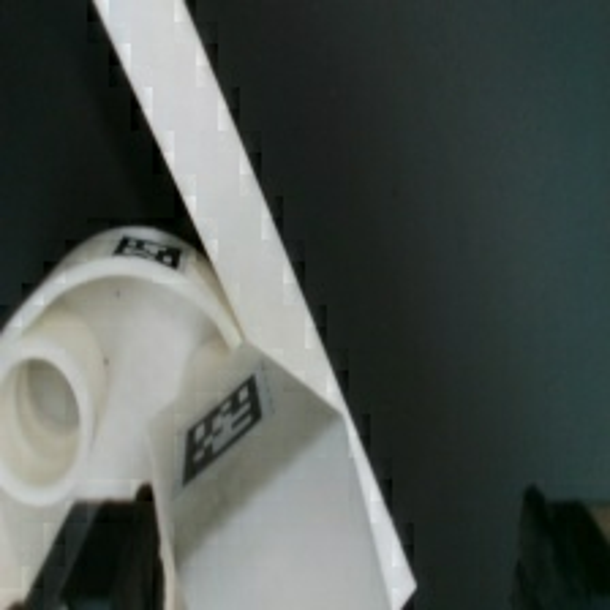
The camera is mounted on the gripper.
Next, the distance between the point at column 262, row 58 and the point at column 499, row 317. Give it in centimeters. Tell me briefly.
Close to 12.3 centimeters.
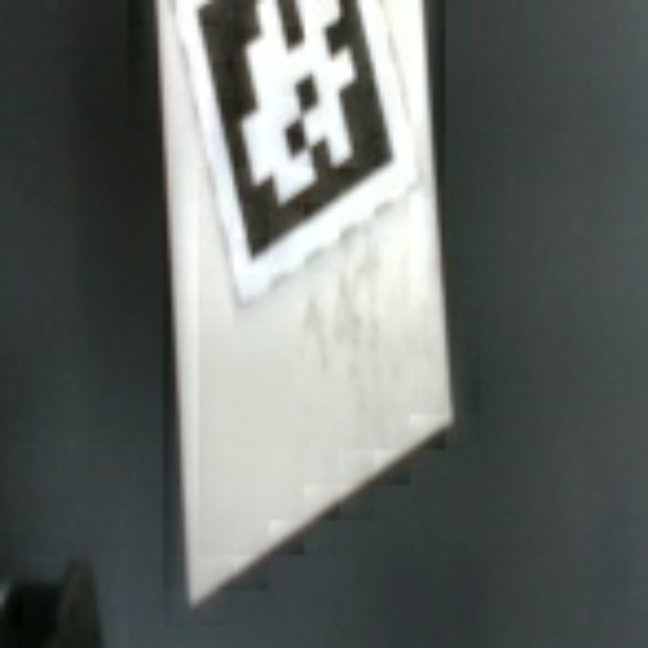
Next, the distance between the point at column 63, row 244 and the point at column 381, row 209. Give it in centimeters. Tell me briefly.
Close to 6.5 centimeters.
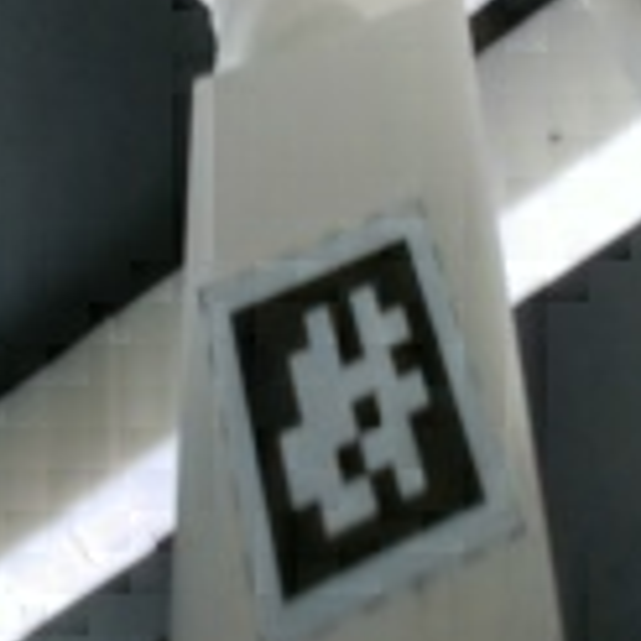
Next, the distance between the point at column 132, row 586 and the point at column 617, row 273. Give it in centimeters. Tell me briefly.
Close to 16.7 centimeters.
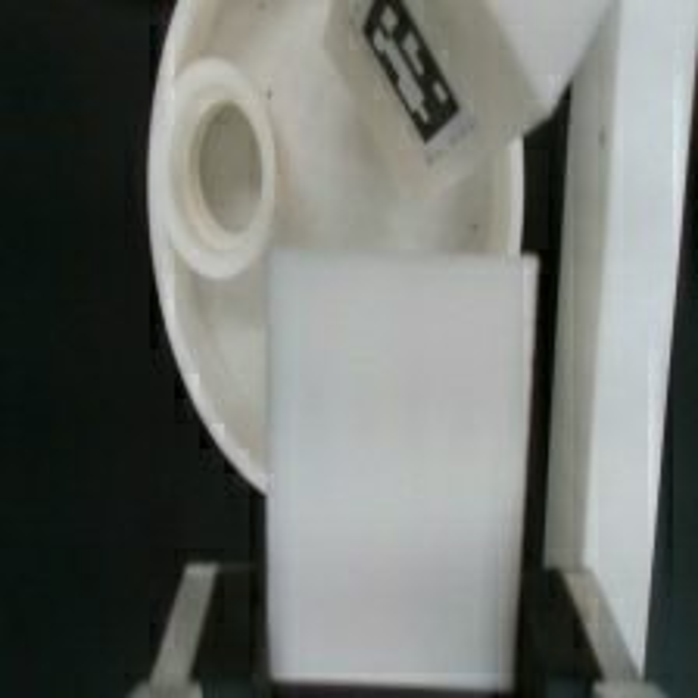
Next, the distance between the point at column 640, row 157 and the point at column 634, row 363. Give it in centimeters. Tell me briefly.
Close to 3.1 centimeters.
